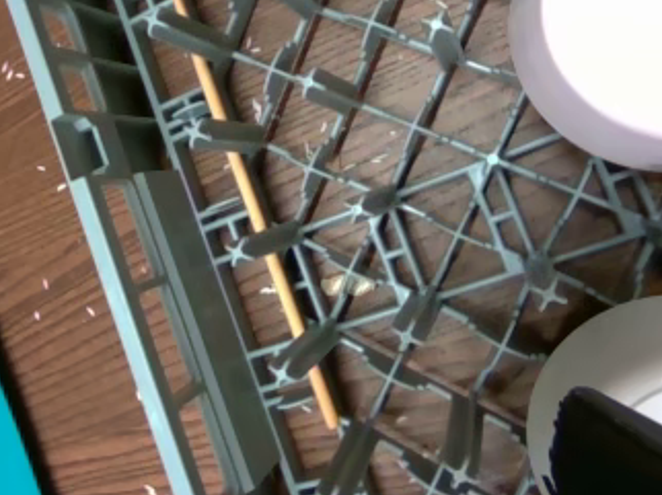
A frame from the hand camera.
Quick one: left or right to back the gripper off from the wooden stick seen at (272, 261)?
left
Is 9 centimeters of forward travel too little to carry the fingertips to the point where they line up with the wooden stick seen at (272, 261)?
yep
